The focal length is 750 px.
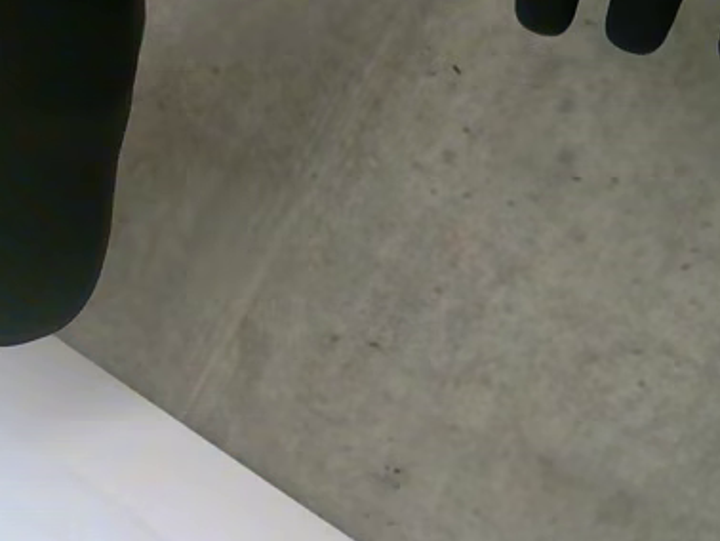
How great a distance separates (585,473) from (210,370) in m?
0.368

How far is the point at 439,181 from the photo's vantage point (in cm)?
68.5

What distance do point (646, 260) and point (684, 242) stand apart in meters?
0.035

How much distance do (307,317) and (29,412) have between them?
0.809 feet

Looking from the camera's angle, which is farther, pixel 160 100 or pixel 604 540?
pixel 160 100

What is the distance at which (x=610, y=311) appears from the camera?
0.641 m

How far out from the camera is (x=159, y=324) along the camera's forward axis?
768 mm

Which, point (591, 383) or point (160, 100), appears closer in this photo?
point (591, 383)

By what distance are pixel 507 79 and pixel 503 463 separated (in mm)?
346

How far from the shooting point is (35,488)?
0.540 m

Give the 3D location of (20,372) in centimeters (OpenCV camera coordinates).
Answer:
(-29.9, 9.0, 68.9)

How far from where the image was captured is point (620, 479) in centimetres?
63.8

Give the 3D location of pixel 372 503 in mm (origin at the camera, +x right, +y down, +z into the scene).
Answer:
(13, 218, 704)

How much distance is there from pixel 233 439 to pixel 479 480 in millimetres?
242

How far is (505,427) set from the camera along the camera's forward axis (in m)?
0.668

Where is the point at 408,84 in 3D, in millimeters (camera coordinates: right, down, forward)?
(46, -172, 693)

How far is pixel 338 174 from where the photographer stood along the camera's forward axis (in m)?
0.713

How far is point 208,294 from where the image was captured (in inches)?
29.61

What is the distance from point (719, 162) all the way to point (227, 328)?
477mm

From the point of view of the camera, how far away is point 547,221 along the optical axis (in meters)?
0.656
